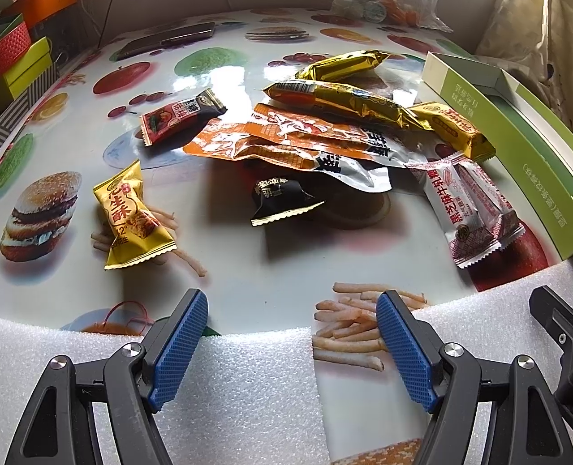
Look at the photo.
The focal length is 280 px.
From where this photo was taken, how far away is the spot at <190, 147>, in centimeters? Around 15.3 cm.
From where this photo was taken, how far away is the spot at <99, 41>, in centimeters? Around 40.5 cm.
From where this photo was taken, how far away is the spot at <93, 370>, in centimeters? Around 6.4 cm.
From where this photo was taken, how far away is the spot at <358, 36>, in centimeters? Around 33.4 cm.
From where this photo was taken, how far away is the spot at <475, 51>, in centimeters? Around 53.3 cm.
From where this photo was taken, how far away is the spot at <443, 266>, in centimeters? Around 13.3 cm.
